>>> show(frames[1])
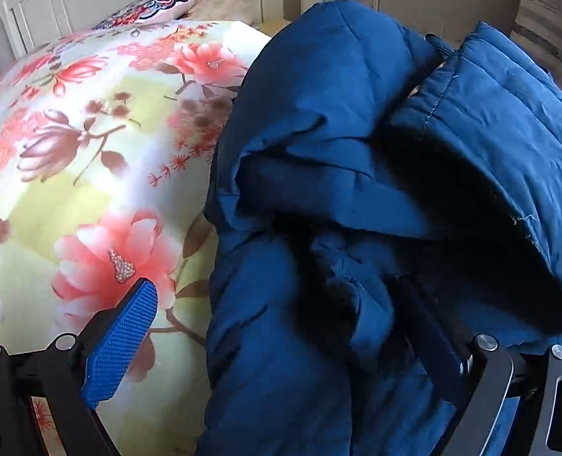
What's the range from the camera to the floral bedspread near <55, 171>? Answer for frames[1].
0.149 m.
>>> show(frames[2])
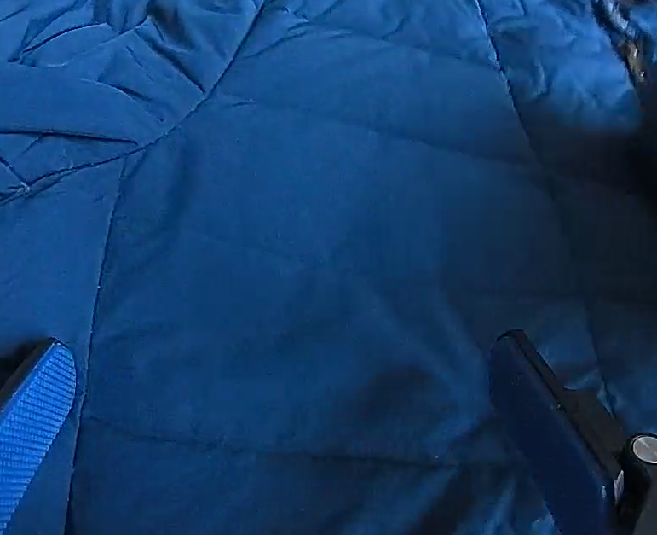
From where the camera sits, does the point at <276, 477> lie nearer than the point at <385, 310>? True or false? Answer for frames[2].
True.
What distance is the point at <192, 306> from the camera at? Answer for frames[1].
0.139 m.
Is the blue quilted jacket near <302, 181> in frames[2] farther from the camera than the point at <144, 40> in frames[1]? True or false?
False.
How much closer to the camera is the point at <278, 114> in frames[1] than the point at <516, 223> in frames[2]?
0.057 m.
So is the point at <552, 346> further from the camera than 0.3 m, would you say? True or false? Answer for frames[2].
False.
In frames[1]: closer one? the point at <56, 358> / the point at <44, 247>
The point at <56, 358>.
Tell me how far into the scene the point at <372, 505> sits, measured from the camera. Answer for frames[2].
0.107 m.
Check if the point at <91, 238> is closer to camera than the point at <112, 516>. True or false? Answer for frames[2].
False.
